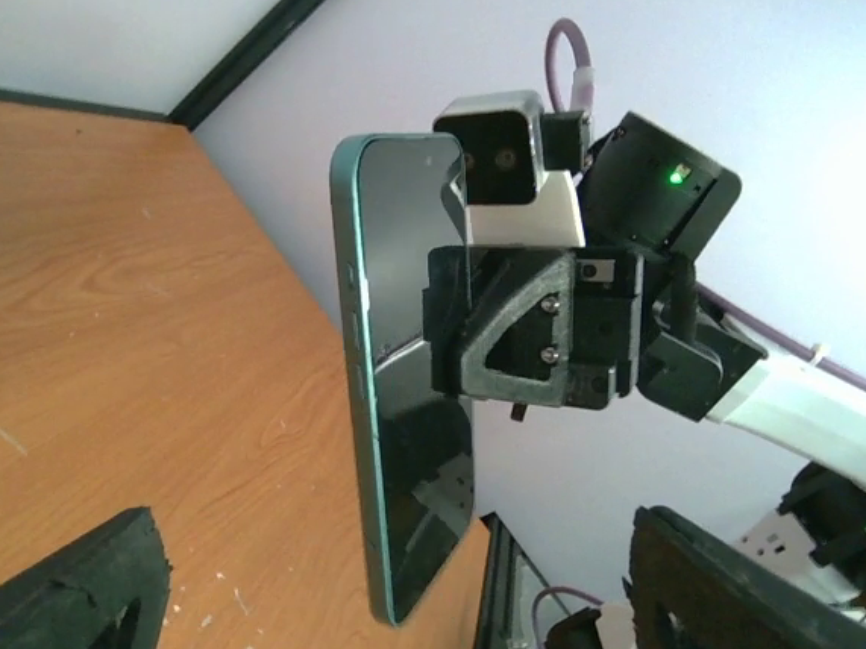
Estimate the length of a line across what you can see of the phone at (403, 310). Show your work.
Actual span: about 14.1 cm
Endpoints: (395, 135), (418, 599)
Apparent span = sqrt((418 - 395)^2 + (599 - 135)^2) = 465 px
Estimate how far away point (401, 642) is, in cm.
53.9
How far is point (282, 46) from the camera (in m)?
0.784
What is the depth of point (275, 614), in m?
0.440
